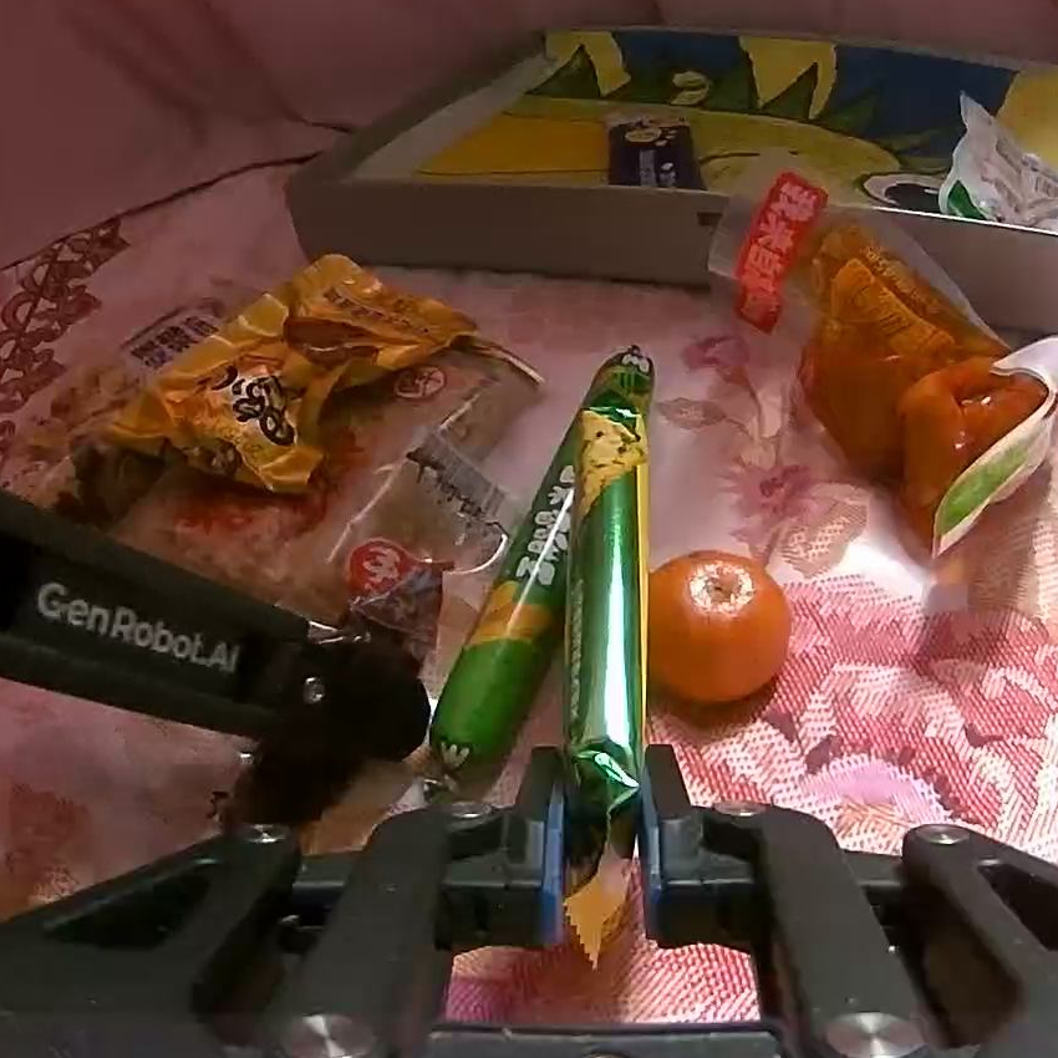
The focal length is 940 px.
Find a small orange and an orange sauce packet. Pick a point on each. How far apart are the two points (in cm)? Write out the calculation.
Small orange: pixel (717, 624), depth ≈ 19.6 cm
Orange sauce packet: pixel (929, 400), depth ≈ 22.7 cm
Gap in the image plane ≈ 8.1 cm
Depth gap = 22.7 − 19.6 = 3.1 cm
Total distance = √(gap in the image plane² + depth gap²) = √(8.1² + 3.1²) = 8.7 cm
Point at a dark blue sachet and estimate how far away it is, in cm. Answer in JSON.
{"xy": [651, 157], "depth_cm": 37.6}
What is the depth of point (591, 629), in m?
0.148
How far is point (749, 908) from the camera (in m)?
0.094
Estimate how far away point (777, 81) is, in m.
0.456
